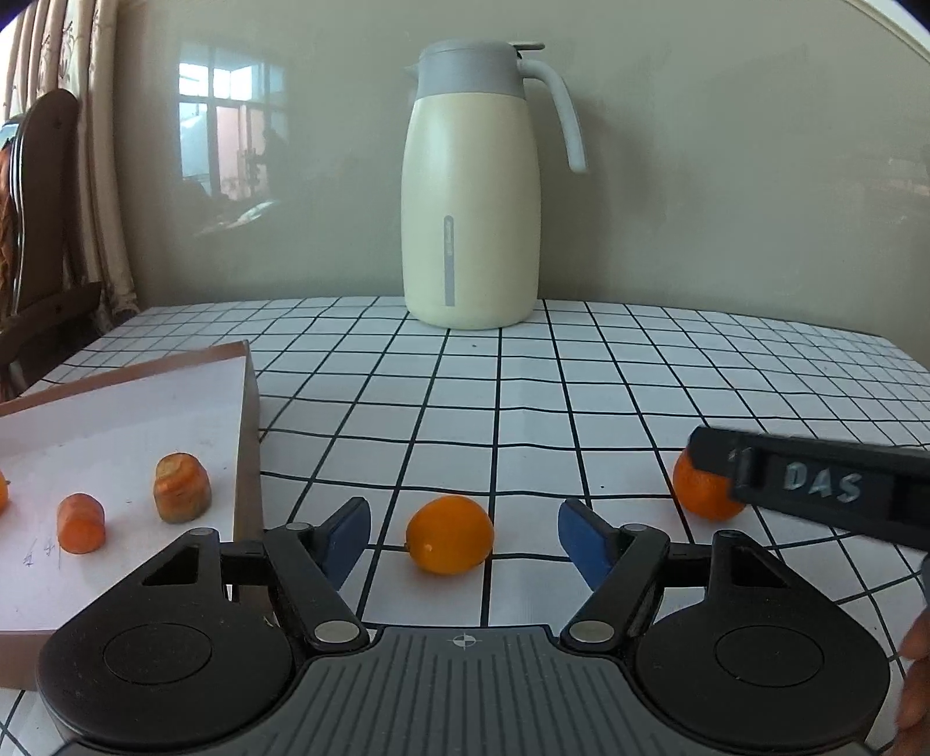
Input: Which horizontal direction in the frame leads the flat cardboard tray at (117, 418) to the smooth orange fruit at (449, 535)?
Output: Right.
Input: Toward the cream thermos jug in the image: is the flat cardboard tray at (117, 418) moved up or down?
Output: Up.
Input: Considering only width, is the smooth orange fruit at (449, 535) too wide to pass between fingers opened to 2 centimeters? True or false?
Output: True.
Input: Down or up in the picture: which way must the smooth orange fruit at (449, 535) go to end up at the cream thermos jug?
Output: Up.
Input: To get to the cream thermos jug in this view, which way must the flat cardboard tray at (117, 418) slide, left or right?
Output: Right.
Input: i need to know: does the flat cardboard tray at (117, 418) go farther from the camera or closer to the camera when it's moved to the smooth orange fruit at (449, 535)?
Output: Closer.
